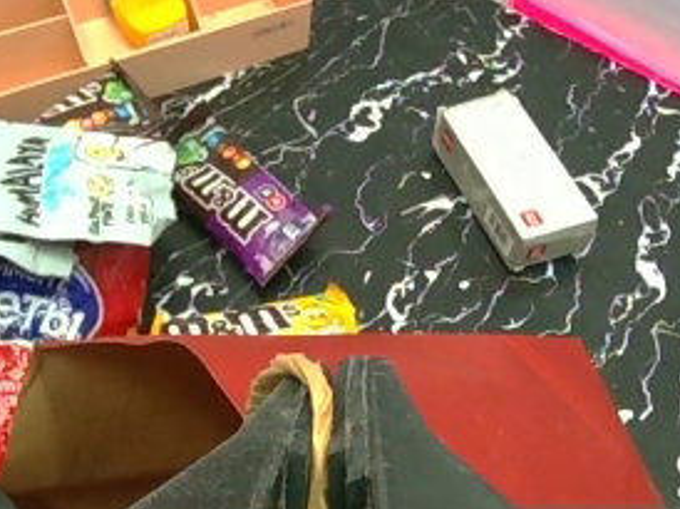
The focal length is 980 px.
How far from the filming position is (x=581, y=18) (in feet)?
2.444

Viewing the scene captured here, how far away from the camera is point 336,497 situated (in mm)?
108

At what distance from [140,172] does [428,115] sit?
23.6 centimetres

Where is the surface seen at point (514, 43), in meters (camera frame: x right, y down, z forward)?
(0.133, -0.159, 0.734)

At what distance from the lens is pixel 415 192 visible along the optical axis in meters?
0.631

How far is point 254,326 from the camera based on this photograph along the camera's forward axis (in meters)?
0.524

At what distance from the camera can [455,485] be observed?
0.094 meters

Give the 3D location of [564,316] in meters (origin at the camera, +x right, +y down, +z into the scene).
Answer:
(0.135, 0.037, 0.579)

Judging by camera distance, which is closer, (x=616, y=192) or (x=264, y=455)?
(x=264, y=455)

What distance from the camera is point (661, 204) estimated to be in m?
0.642

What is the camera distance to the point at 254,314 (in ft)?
1.756

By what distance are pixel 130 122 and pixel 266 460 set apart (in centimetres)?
46.0

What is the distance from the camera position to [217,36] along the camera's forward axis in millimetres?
656

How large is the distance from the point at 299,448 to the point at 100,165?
41.6 centimetres

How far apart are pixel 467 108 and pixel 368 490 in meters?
0.553

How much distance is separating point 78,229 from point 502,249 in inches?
10.06

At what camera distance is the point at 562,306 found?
1.913 feet

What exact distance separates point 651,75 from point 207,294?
1.245ft

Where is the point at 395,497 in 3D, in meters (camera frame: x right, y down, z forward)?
(0.005, 0.022, 0.088)

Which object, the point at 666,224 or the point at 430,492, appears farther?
the point at 666,224
